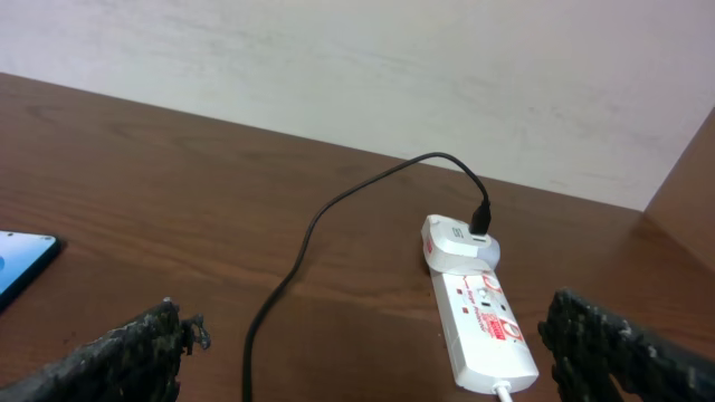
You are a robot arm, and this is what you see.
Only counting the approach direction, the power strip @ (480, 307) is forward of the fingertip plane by 18 centimetres.
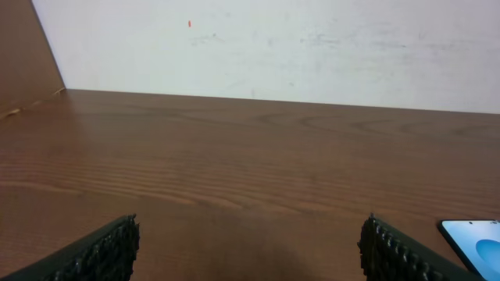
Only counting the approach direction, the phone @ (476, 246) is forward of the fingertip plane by 13 centimetres.
